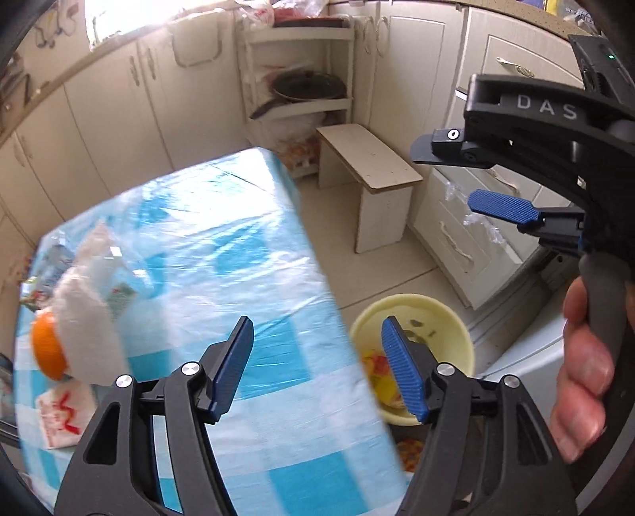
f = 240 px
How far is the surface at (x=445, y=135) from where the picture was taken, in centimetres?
9 centimetres
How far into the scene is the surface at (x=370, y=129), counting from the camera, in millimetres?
758 millimetres
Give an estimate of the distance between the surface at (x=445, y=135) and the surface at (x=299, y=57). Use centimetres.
97 centimetres
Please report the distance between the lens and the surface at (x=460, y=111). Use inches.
15 inches
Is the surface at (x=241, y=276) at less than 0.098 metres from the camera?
no
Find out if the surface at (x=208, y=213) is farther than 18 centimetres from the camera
yes
